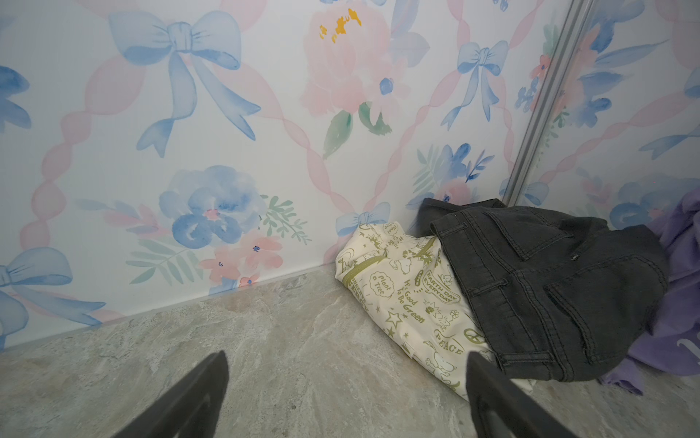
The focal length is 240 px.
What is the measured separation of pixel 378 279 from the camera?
1.383ft

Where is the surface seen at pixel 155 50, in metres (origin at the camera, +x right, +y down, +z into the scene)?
(-0.238, -0.206, 0.308)

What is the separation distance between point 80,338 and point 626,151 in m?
1.07

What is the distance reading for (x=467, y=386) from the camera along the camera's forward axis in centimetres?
9.2

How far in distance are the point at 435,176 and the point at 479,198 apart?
208mm

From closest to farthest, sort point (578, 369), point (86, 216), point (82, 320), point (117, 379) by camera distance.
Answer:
1. point (578, 369)
2. point (117, 379)
3. point (86, 216)
4. point (82, 320)

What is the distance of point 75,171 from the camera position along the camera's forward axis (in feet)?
1.05

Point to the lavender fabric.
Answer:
(678, 333)

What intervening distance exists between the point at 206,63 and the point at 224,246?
26.9 centimetres

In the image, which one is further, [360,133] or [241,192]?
[360,133]

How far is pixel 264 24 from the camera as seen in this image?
0.34 m

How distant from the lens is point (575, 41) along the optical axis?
0.57 m

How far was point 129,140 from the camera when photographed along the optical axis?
33.1 cm

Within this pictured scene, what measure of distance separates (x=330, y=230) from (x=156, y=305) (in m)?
0.34

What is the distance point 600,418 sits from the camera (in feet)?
1.00

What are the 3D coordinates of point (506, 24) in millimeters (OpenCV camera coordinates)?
(339, -393, 512)

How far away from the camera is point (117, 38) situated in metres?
0.29

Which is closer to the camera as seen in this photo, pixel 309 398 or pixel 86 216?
pixel 309 398
